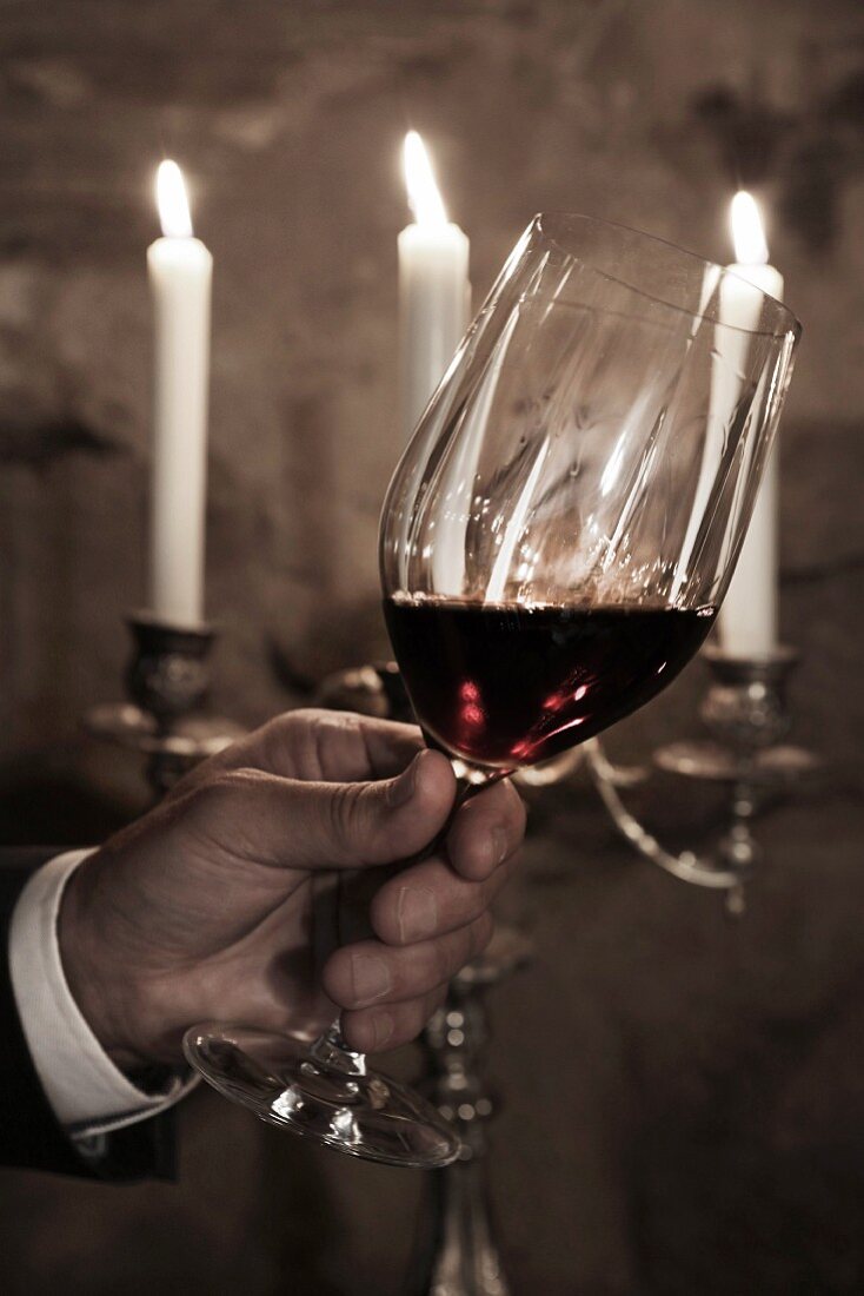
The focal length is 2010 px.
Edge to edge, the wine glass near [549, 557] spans 3 in.
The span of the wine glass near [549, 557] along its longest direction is 9 in.
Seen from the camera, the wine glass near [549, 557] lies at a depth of 19 in.
